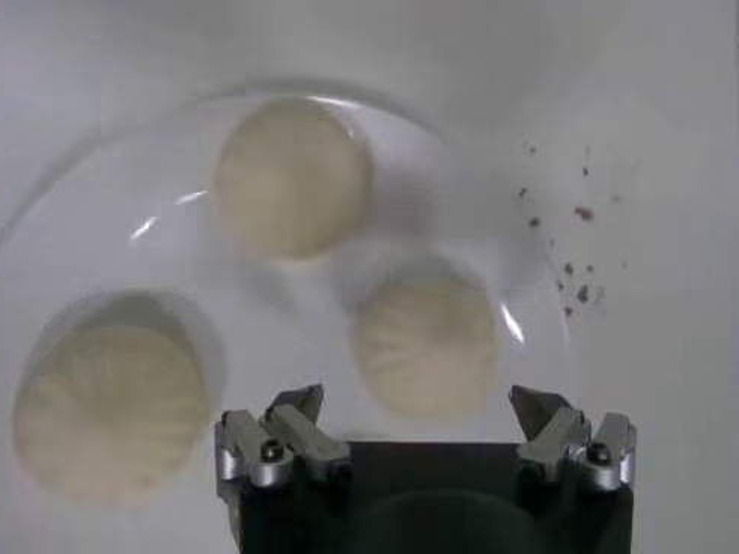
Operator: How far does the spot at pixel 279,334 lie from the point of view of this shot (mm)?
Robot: I'd estimate 284 mm.
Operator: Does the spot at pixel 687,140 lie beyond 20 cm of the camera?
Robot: yes
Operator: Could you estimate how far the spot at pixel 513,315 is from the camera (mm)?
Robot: It's about 310 mm away.
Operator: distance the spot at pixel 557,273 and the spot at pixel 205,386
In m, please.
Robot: ~0.23 m
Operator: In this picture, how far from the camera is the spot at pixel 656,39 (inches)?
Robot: Roughly 14 in.
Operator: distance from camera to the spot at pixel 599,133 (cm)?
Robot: Roughly 35 cm from the viewpoint.
